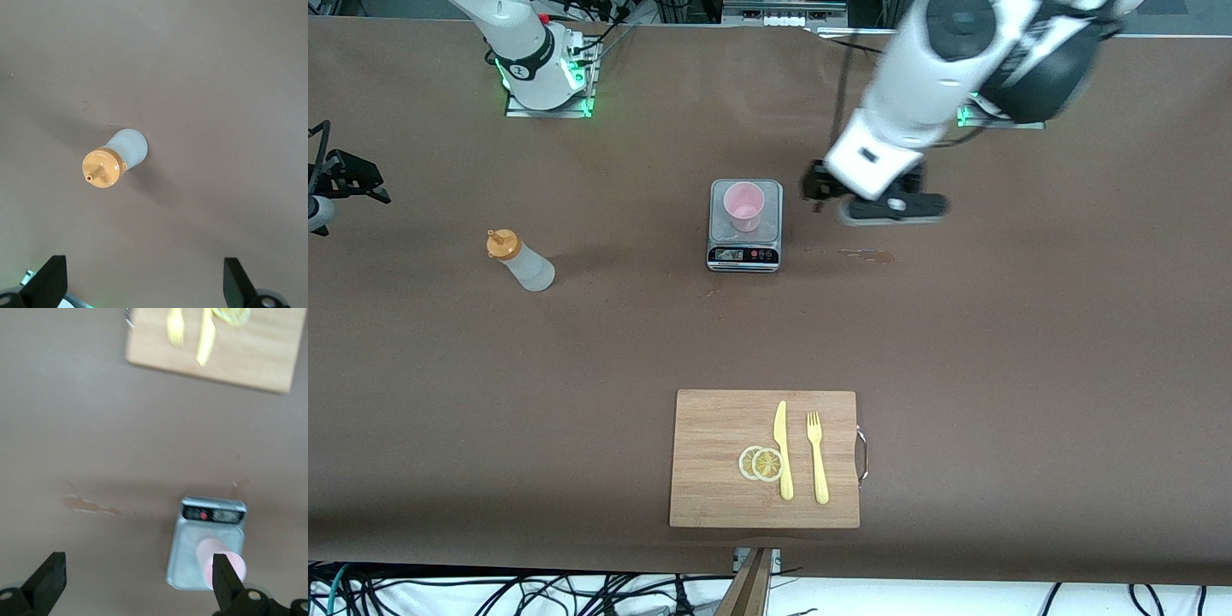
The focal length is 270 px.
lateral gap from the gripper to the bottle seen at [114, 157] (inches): left: 2
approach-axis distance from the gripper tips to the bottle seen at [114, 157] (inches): 8
